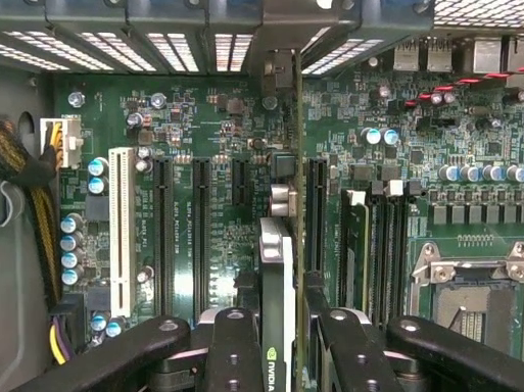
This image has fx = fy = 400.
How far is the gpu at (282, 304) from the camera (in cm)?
14.1
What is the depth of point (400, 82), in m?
0.219
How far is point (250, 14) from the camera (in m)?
0.107
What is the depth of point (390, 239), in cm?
22.4
